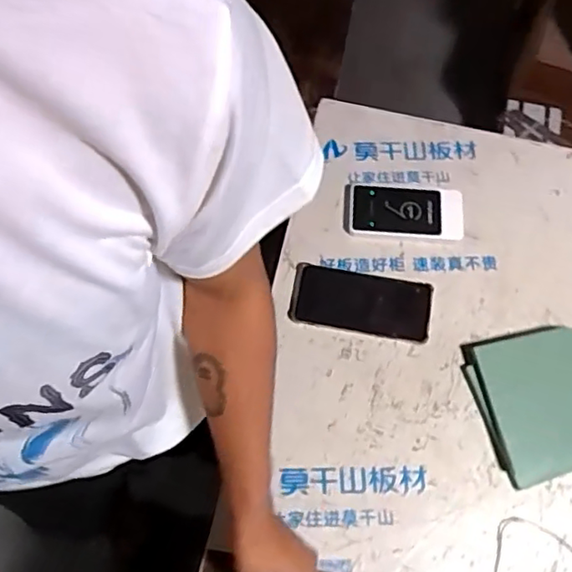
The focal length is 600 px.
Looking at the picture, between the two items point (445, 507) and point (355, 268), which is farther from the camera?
point (355, 268)

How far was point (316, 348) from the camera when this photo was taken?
28.27 inches

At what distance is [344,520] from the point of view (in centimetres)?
65.6

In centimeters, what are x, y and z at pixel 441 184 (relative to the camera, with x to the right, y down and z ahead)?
(20.5, -13.4, 79.0)

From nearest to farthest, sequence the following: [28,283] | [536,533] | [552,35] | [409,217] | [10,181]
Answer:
1. [10,181]
2. [28,283]
3. [536,533]
4. [409,217]
5. [552,35]

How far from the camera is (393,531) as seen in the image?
65.4cm

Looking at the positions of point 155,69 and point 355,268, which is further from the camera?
point 355,268

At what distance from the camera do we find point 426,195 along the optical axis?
76.8cm

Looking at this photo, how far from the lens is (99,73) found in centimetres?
20.7

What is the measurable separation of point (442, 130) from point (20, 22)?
0.699 meters

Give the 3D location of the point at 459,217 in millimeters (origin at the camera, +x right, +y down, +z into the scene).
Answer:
(220, -86, 756)

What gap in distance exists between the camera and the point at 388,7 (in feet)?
5.862

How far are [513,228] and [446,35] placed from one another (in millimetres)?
1157

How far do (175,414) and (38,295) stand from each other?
0.362 m

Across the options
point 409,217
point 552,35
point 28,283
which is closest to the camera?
point 28,283

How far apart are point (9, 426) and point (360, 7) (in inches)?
70.46

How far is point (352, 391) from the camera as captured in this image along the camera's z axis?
70.3 centimetres

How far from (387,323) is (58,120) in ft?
1.814

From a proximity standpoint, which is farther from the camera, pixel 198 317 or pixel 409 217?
pixel 409 217

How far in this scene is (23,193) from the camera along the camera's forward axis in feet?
0.713

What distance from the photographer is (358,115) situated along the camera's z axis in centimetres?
81.5

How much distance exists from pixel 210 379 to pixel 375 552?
298 millimetres

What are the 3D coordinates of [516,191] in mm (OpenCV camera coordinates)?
(305, -126, 790)
